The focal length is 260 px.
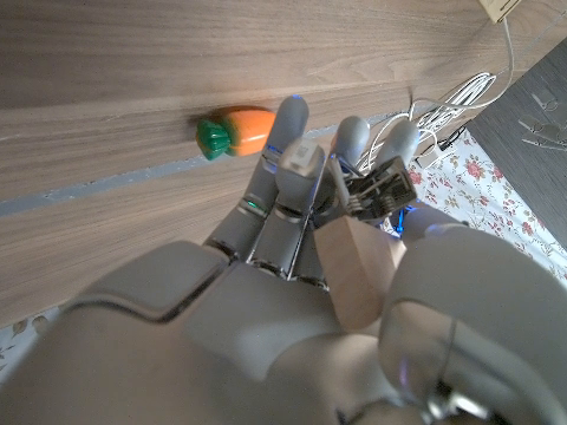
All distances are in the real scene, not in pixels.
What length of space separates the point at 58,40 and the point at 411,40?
324 millimetres

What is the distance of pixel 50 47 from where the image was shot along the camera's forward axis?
0.535 feet

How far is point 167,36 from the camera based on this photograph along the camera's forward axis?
0.182m

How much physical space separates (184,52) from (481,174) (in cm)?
110.5

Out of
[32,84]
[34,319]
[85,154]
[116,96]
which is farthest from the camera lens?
[34,319]

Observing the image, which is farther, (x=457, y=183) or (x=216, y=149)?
(x=457, y=183)

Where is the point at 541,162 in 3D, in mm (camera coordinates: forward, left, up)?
(1483, -1672, 303)

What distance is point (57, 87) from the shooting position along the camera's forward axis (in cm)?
18.1

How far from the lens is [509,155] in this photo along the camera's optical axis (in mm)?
1615

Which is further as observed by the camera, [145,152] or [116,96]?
[145,152]

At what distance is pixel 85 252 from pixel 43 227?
0.079 m

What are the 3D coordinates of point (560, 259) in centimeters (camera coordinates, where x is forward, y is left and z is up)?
(81.2, -100.7, -15.7)

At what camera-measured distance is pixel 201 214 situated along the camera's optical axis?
41.5 cm

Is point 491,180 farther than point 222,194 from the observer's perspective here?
Yes

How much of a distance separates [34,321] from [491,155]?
7.577ft

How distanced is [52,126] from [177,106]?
78 mm

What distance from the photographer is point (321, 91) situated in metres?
0.303

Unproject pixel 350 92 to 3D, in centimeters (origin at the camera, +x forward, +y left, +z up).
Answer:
(33.2, -8.7, 14.1)

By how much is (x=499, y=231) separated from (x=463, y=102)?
481 mm

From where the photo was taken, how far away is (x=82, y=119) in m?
0.205

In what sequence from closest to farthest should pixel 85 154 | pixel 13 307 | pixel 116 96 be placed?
pixel 116 96 → pixel 85 154 → pixel 13 307

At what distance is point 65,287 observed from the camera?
398mm

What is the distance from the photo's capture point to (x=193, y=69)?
209 mm
